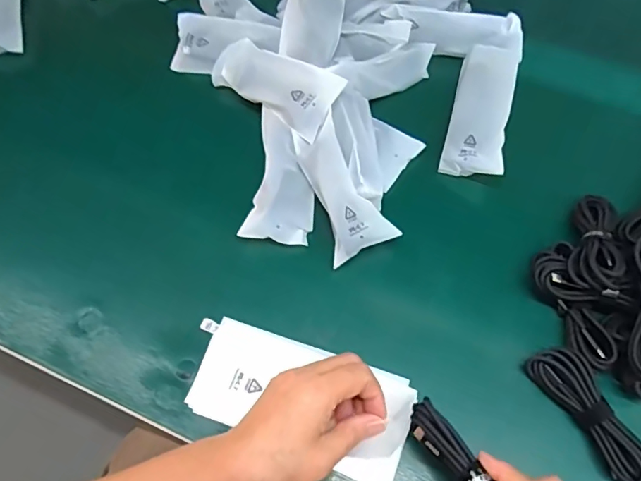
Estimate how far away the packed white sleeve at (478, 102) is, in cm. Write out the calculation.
Edges: (488, 45), (470, 175)
Physical size: about 12.9 cm
Apparent size = sqrt((488 - 470)^2 + (175 - 45)^2) = 131 px
Focal length: about 490 px
Distance from the camera = focal length * physical size / apparent size = 490 * 12.9 / 131 = 48.3 cm
